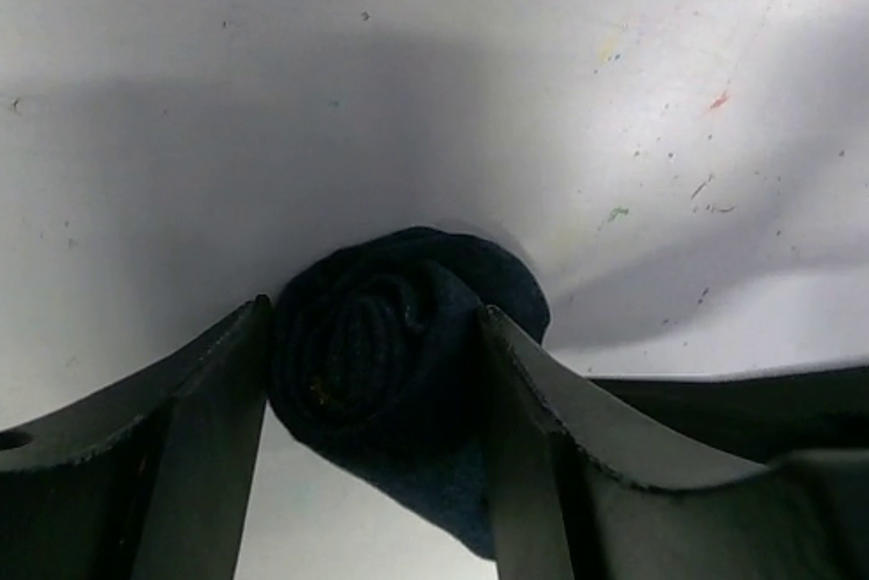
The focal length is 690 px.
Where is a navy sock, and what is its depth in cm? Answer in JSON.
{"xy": [401, 339], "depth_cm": 14.0}
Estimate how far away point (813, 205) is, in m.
0.232
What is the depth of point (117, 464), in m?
0.071
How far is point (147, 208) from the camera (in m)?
0.126
